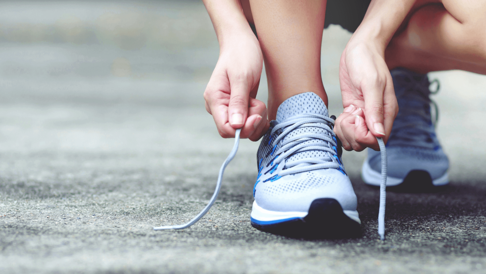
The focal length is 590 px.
A ruler laid along the shoe toe box near 306,191 would read about nine centimetres.
The black outsole near 317,223 has a depth from the camera of fifty-four centimetres.
From the viewpoint of this photo, the white midsole near 289,214 is fifty-six centimetres away.
